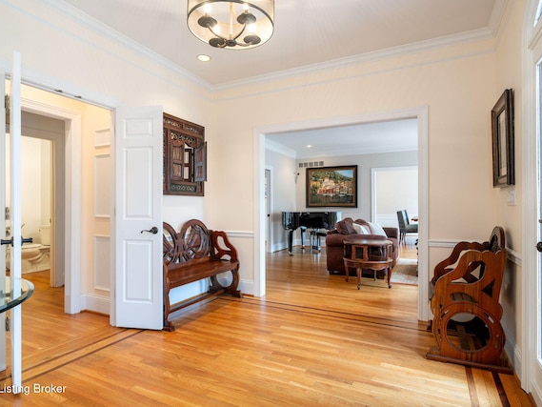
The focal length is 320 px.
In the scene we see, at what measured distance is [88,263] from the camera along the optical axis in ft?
11.8

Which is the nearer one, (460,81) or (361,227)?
(460,81)

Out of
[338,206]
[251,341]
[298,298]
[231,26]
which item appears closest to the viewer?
[231,26]

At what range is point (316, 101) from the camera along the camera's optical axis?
3.82 meters

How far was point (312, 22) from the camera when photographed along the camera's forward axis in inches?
114

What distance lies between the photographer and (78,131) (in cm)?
357

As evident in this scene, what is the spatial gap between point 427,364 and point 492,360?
0.44 m

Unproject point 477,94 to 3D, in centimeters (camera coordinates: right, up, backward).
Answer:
(195, 102, -309)

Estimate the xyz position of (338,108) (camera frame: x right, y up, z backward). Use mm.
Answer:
(770, 1087, -3706)

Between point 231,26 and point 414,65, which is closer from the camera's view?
point 231,26

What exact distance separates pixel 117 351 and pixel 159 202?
131cm

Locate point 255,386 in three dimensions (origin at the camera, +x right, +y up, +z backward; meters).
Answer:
(-0.10, -1.19, -2.09)

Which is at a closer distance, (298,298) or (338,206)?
(298,298)

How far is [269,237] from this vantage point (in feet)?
26.6

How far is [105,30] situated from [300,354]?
3320 millimetres

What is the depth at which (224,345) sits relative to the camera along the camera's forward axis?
2.69 m

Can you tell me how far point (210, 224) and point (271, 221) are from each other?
12.6ft

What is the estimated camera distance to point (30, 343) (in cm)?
270

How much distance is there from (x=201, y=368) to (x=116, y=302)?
133cm

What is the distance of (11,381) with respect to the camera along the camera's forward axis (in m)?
2.11

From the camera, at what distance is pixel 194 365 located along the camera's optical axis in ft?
7.72

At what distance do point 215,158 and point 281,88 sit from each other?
1273mm

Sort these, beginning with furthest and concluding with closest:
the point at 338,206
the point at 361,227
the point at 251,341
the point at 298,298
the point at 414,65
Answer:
the point at 338,206, the point at 361,227, the point at 298,298, the point at 414,65, the point at 251,341
